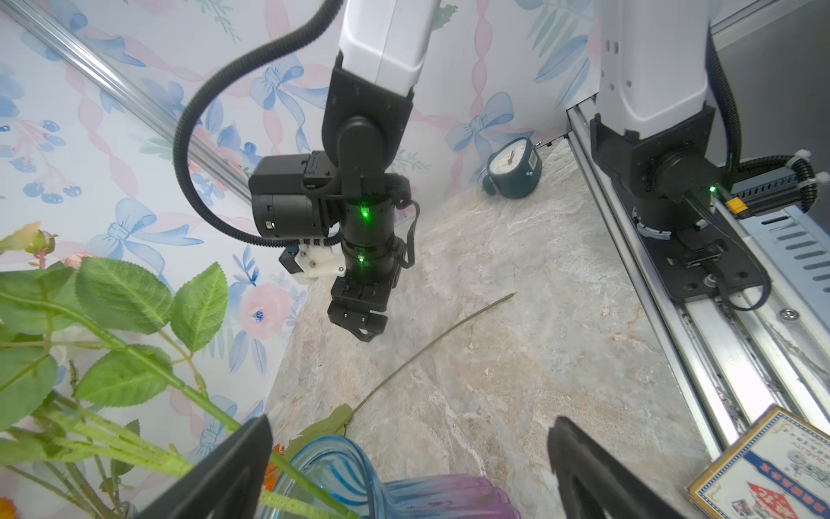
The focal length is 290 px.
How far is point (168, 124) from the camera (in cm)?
62.9
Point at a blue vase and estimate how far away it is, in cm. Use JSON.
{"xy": [330, 460], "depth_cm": 18.6}
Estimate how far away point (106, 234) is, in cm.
52.8
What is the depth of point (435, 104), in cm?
56.1
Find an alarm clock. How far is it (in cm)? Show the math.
Pixel: (514, 164)
Endpoints: (497, 151), (527, 195)
Size in the image = √((527 - 497)² + (195 - 151)²) = 53 px
Physical size ≈ 9.4 cm
Depth = focal length · physical size / size in the image = 290 · 9.4 / 53 = 51.4 cm
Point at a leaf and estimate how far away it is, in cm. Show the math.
Pixel: (125, 298)
Endpoints: (117, 328), (129, 263)
Size in the image = √((129 - 117)² + (328 - 263)²) = 66 px
Physical size ≈ 3.8 cm
Depth = focal length · physical size / size in the image = 290 · 3.8 / 66 = 16.7 cm
